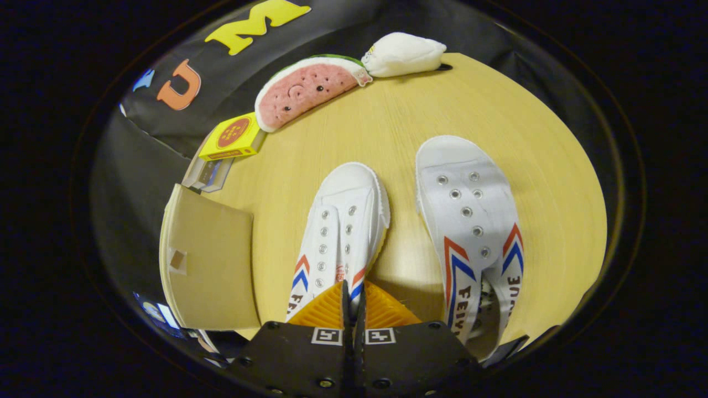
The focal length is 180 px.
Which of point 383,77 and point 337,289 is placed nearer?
point 337,289

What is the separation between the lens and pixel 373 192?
0.530ft

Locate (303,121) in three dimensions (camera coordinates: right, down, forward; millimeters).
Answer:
(-132, -223, 371)

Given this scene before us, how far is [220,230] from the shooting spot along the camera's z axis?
0.22 meters

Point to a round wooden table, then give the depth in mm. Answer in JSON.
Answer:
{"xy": [398, 127], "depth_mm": 237}

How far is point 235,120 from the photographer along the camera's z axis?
1.376 feet

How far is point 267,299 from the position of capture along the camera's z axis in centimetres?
22.1

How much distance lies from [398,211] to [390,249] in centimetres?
4.8

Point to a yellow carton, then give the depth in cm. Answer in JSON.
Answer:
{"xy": [232, 137], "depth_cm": 39.0}

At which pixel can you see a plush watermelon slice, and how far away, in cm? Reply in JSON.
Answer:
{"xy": [307, 88], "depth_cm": 29.3}

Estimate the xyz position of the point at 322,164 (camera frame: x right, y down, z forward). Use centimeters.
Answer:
(-5.8, -6.9, 27.2)

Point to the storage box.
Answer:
[210,265]

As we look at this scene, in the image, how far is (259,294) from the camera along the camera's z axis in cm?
23.3

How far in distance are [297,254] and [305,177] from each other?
0.454ft

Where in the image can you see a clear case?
(207, 174)

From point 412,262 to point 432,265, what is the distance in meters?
0.02

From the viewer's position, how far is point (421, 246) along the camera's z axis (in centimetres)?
16.8

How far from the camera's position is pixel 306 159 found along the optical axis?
0.30 metres

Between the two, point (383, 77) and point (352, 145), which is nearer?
point (352, 145)

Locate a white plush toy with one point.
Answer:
(404, 53)

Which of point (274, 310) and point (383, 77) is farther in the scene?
point (383, 77)

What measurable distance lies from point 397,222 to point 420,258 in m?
0.05

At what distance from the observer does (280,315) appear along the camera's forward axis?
201 millimetres
